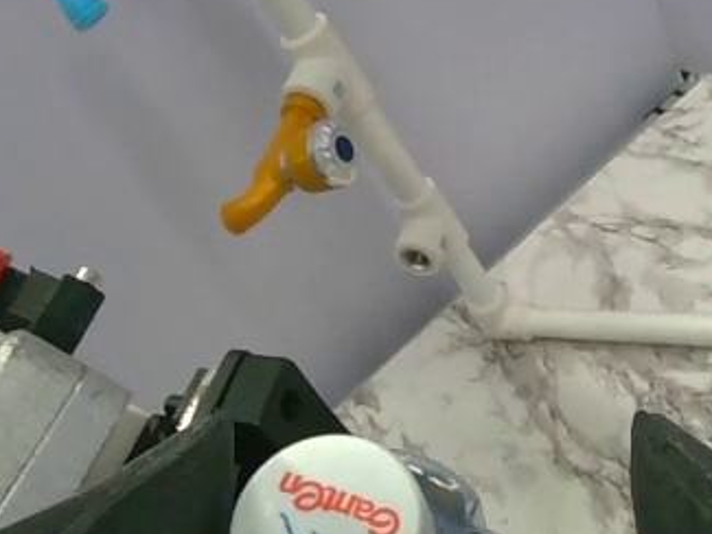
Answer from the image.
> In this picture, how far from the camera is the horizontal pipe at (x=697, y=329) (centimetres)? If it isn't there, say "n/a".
62 centimeters.
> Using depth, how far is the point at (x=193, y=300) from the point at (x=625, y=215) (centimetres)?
39 centimeters.
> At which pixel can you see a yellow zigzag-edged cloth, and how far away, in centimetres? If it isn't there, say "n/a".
n/a
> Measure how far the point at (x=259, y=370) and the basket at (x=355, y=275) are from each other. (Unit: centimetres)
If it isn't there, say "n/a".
n/a
